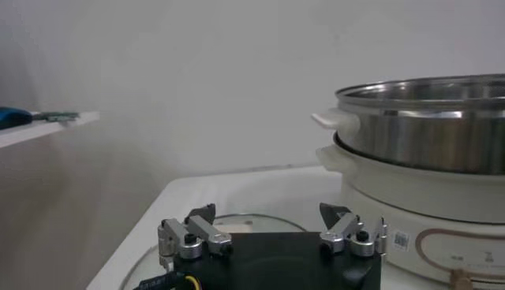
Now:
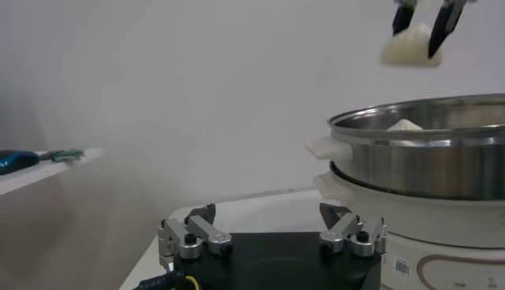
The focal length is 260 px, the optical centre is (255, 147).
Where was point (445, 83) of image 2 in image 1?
[454, 65]
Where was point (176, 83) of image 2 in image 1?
[177, 49]
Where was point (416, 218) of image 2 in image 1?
[419, 191]
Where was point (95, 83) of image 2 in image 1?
[91, 44]
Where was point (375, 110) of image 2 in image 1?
[384, 86]
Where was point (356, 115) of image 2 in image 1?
[364, 90]
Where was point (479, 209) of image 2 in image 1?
[485, 183]
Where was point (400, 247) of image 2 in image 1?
[400, 221]
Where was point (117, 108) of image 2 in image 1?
[114, 72]
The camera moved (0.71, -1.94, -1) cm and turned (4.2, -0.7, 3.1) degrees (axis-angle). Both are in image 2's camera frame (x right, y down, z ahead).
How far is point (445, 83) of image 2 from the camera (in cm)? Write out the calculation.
In image 1: (454, 65)
Lens distortion: small
Corrected for the turn = (454, 65) rotated by (-4.2, 0.7, -3.1) degrees = (451, 74)
Parallax in y = 74 - 83 = -9 px, too small to triangulate
Depth by eye ≈ 65.6 cm
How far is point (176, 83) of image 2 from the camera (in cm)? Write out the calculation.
In image 1: (177, 49)
Lens distortion: small
Corrected for the turn = (177, 49) rotated by (-4.2, 0.7, -3.1) degrees = (178, 75)
Parallax in y = 75 - 83 = -8 px, too small to triangulate
Depth by eye ≈ 65.9 cm
